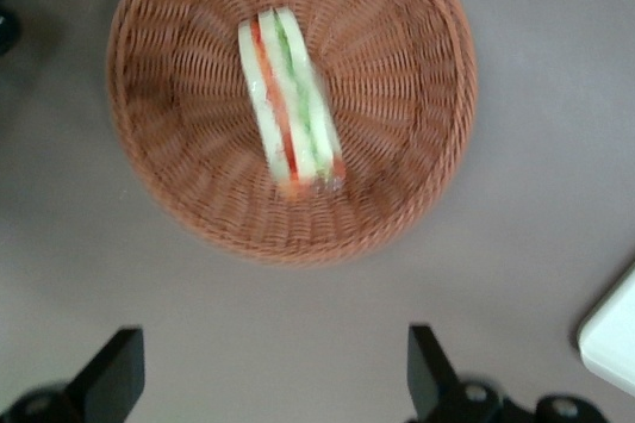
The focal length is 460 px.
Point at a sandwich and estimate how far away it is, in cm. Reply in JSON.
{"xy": [288, 109], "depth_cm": 33.2}
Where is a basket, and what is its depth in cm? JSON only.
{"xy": [404, 35], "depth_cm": 39.9}
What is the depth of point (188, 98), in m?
0.403
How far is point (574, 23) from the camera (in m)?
0.400
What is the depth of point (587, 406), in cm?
9.5
